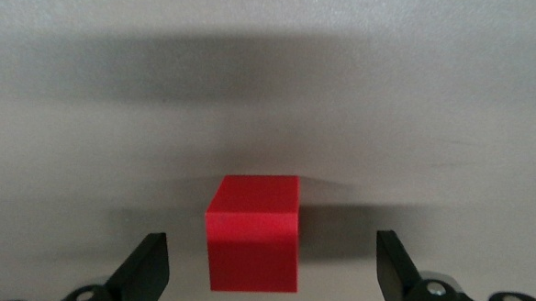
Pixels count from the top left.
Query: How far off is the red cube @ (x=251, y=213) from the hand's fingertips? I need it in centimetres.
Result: 3.9 cm
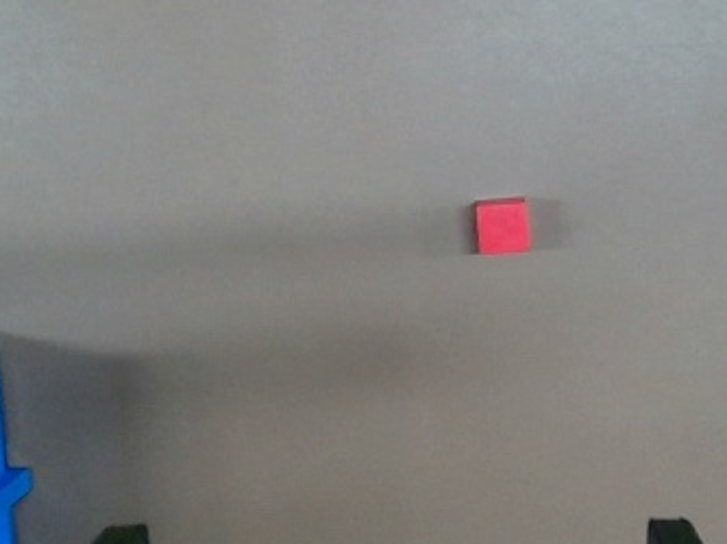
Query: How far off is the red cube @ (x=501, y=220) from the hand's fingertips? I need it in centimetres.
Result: 43.6 cm
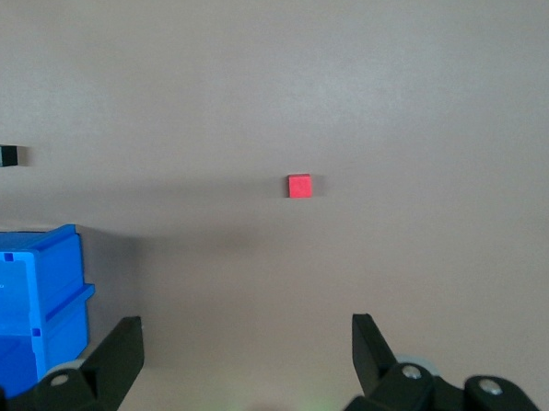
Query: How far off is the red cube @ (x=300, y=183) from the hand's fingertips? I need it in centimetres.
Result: 43.1 cm
